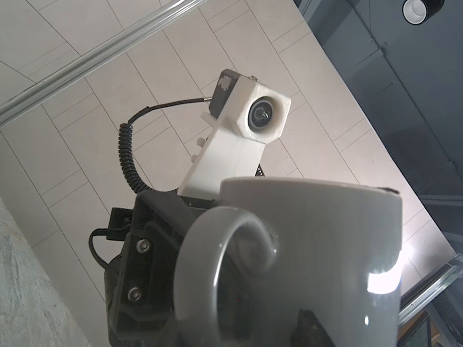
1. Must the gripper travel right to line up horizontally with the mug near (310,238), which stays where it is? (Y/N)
Y
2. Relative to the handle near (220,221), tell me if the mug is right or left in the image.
right
